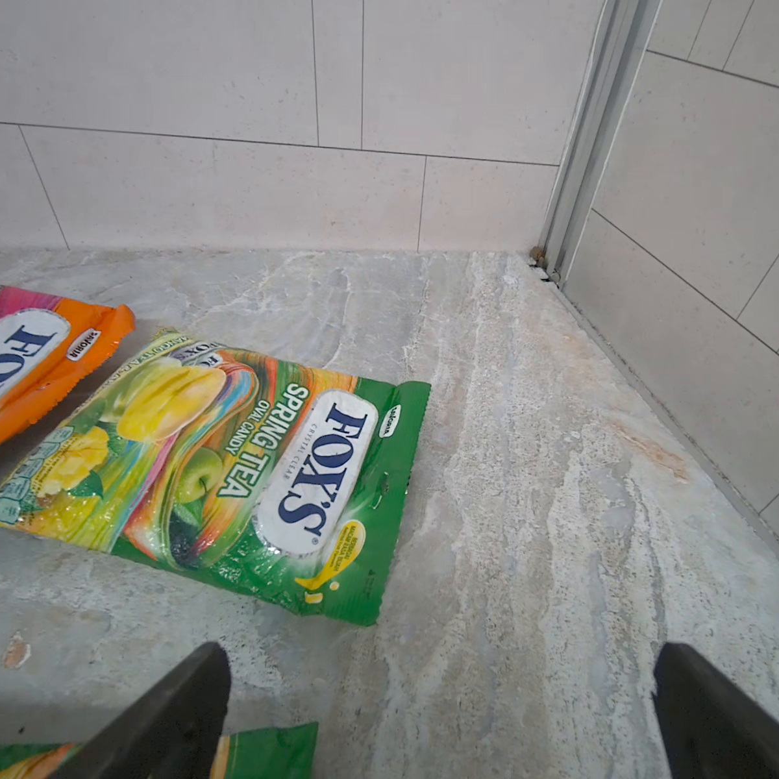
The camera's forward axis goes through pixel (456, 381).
Q: What is the 3D position of the green packet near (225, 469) relative to the camera, given as x, y, z in centimetres with axes x right, y down, z forward?
A: (-9.3, 2.0, 19.0)
